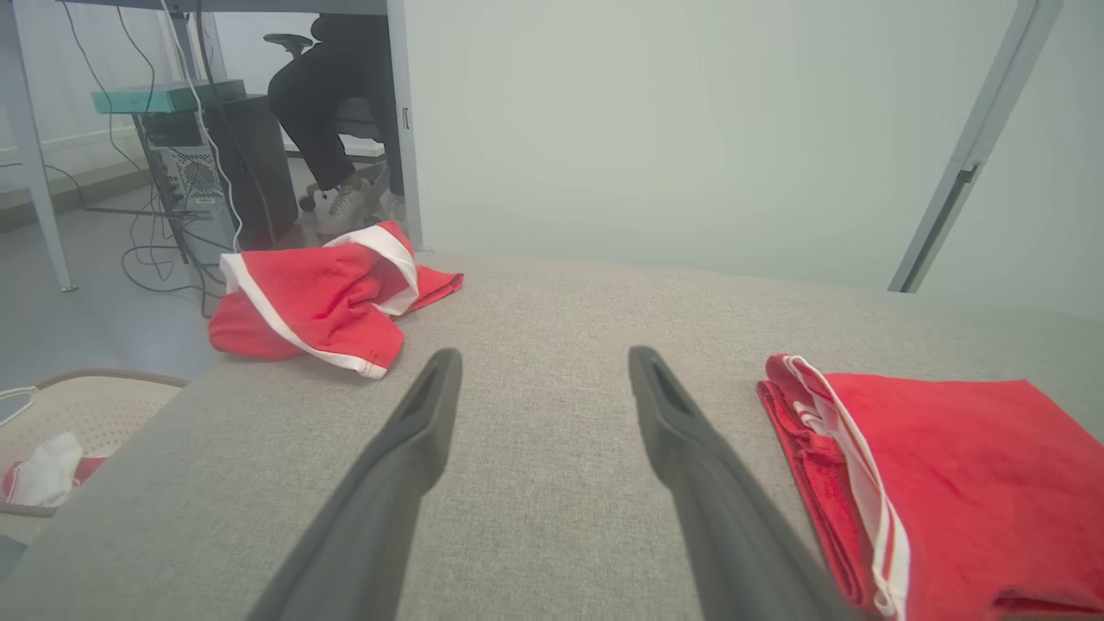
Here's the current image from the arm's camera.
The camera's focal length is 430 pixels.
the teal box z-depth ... 980 mm.
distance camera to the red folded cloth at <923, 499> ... 235 mm.
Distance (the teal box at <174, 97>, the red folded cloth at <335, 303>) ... 1135 mm.
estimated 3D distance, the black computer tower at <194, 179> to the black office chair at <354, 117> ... 571 mm.
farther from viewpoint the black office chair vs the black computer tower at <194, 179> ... The black office chair.
